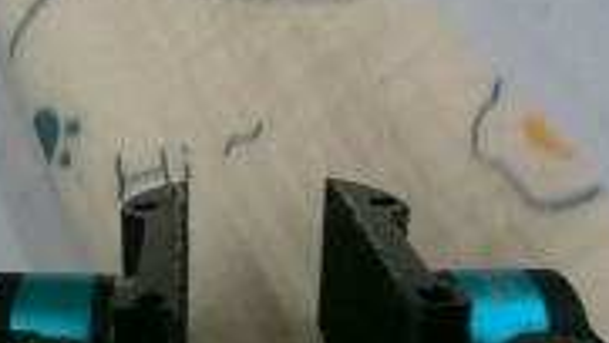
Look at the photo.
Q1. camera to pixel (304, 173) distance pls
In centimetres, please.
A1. 12.1 centimetres

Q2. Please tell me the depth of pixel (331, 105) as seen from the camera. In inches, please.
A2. 5.1 inches

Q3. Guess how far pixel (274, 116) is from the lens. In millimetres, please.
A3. 130 millimetres

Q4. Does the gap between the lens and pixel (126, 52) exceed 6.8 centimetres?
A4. yes

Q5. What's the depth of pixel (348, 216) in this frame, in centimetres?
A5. 9.1 centimetres

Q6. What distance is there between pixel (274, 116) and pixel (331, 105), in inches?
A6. 0.4 inches

